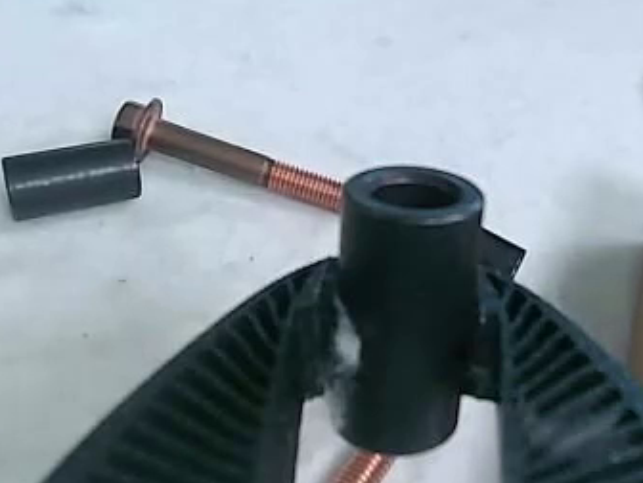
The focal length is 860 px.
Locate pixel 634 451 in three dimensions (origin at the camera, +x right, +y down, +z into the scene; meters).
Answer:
(0.033, 0.022, 0.091)

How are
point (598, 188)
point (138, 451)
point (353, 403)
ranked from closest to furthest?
point (138, 451)
point (353, 403)
point (598, 188)

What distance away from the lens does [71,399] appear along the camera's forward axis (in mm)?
220

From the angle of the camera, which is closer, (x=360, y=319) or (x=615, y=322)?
(x=360, y=319)

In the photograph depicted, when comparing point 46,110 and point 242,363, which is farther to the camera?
point 46,110

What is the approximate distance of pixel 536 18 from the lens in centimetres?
34.4

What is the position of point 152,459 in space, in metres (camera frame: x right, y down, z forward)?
(-0.017, 0.022, 0.096)

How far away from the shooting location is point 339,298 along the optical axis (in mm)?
126

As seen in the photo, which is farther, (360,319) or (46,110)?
(46,110)

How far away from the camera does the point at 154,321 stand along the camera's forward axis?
234 millimetres

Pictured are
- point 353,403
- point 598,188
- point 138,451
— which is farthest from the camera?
point 598,188

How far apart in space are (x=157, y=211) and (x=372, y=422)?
0.466 feet

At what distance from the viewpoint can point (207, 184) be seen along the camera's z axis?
0.263 m

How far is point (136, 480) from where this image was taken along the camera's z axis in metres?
0.094

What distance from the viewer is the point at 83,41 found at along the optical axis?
0.296 meters

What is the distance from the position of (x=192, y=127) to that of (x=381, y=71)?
0.239 feet

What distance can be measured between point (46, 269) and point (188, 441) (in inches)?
6.03

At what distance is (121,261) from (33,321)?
0.087ft

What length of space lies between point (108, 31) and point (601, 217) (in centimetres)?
17.8

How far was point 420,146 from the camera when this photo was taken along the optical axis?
0.286 meters

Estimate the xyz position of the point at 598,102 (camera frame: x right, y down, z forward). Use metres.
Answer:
(0.105, -0.052, 0.316)

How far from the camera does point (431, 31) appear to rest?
327 mm

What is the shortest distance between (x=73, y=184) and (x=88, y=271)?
24 mm
